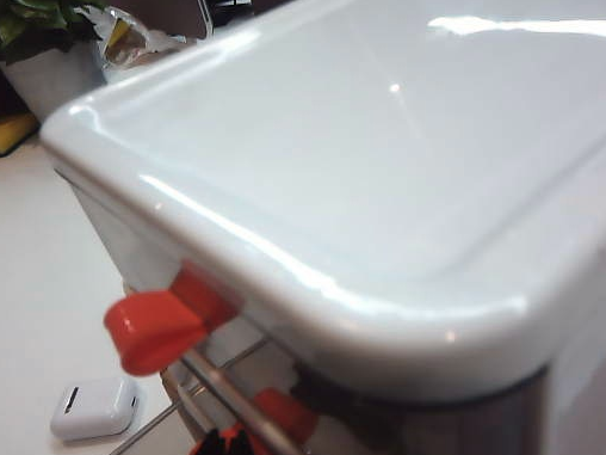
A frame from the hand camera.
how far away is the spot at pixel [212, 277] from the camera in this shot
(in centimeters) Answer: 8.1
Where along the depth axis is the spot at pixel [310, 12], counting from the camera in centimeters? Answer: 16.4
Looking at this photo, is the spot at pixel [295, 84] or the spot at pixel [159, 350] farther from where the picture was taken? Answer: spot at pixel [295, 84]
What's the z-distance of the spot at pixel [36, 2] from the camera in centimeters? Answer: 72.1
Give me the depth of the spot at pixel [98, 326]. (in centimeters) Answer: 45.8
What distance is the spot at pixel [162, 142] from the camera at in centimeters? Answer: 11.0
